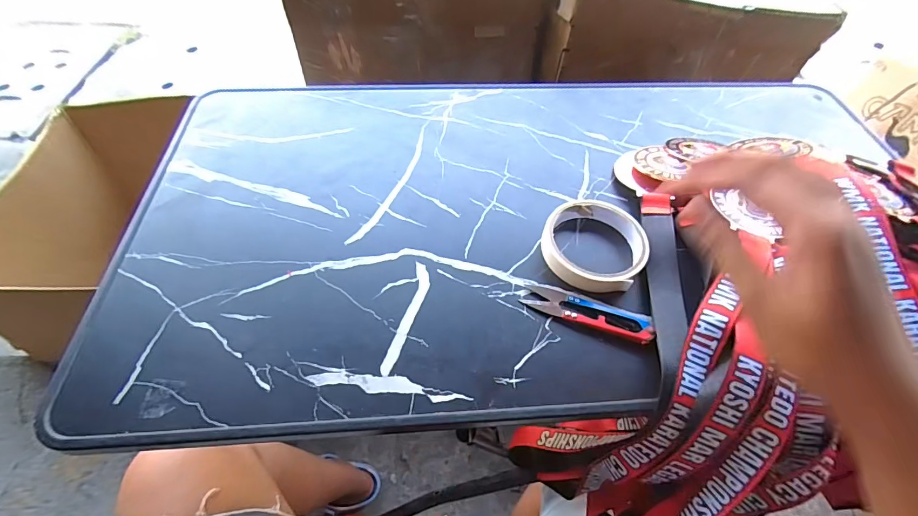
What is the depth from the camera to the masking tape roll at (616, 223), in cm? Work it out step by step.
Edges: (539, 244), (649, 244)
Physical size across the line of sight ≈ 9.6 cm
Size in pixels = 649 - 539 = 110 px
Focal length ≈ 410 px
Distance = focal length * physical size / size in pixels = 410 * 9.6 / 110 = 35.8 cm
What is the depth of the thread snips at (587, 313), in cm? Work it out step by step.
Edges: (524, 296), (655, 336)
Physical size across the line of sight ≈ 10.9 cm
Size in pixels = sqrt((655 - 524)^2 + (336 - 296)^2) = 137 px
Distance = focal length * physical size / size in pixels = 410 * 10.9 / 137 = 32.6 cm
